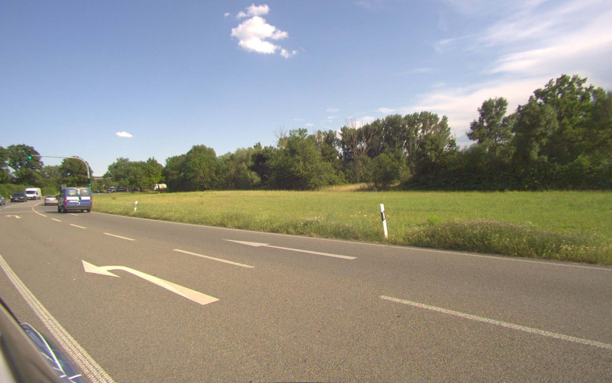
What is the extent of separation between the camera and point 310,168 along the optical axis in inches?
2644

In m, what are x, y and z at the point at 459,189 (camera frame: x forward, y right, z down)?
(39.44, 19.67, -0.13)

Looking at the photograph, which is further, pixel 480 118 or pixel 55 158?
pixel 480 118

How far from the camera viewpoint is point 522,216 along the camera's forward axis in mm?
11561

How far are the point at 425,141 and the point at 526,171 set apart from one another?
12.6m

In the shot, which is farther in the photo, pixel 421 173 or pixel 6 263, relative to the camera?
pixel 421 173

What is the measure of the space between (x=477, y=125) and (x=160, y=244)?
153ft

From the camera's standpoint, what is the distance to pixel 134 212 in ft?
74.0

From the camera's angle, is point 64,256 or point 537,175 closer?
point 64,256

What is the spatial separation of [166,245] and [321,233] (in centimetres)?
473

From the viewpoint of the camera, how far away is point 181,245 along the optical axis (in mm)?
9104

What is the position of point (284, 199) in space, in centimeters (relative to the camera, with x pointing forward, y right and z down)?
(2894, -150, 83)

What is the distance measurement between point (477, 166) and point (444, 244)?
3607cm

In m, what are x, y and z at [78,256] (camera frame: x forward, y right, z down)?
(7.75, -5.42, 1.56)

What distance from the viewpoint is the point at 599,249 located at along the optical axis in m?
6.40

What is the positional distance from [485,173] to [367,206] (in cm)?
2528

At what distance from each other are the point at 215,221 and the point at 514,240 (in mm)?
11665

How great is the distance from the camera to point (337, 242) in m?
8.99

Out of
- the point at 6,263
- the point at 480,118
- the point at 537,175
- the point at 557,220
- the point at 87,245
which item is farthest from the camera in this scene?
the point at 480,118

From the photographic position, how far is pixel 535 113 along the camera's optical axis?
35700mm

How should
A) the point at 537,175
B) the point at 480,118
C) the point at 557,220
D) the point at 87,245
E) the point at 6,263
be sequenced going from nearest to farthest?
the point at 6,263 → the point at 87,245 → the point at 557,220 → the point at 537,175 → the point at 480,118

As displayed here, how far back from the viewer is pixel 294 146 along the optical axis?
246ft

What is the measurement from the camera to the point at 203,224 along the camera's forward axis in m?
15.2
